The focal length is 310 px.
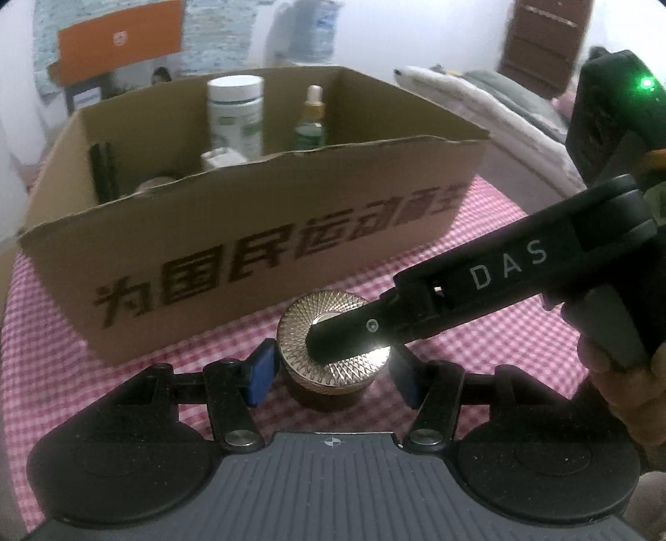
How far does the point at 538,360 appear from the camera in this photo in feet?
0.643

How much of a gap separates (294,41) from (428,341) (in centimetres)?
175.9

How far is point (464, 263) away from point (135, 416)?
0.096 metres

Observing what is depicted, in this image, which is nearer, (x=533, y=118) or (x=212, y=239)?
(x=212, y=239)

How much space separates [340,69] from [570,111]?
0.968m

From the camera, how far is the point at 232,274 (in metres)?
0.159

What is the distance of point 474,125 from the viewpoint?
0.210 metres

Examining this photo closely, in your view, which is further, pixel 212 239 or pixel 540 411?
pixel 212 239

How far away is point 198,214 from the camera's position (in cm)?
12.2

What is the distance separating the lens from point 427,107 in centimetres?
24.1

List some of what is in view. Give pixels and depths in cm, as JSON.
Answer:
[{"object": "cardboard box", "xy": [258, 232], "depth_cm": 15.0}, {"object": "gold-lidded jar", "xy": [299, 359], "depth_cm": 12.3}]

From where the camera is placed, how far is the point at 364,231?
0.652 ft

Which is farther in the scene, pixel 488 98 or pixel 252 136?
pixel 488 98

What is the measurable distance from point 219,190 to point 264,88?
0.758 ft

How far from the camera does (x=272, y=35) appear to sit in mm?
1334

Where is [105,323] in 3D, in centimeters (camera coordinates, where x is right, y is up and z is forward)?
(-11.8, -2.5, 12.7)

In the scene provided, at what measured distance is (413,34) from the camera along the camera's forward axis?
1.649 metres

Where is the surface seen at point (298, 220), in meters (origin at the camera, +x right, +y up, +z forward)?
(-0.019, 0.028, 0.159)
